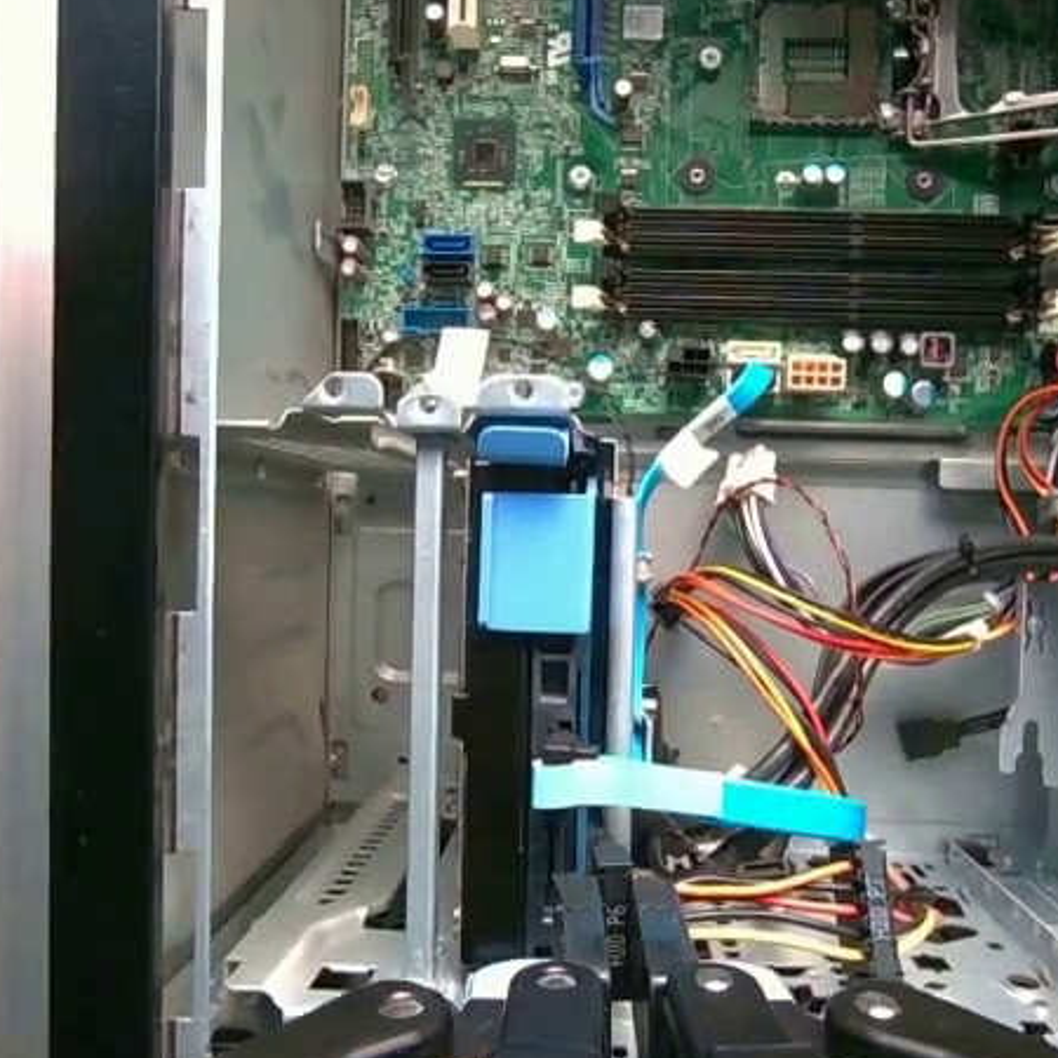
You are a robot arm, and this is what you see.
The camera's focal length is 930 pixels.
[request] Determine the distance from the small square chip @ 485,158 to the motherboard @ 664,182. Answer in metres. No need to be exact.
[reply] ~0.06 m
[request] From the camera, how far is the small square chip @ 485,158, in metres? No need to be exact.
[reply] ~0.31 m
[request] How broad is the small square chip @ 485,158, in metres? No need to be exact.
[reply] ~0.02 m
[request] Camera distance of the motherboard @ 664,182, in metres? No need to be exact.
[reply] ~0.31 m
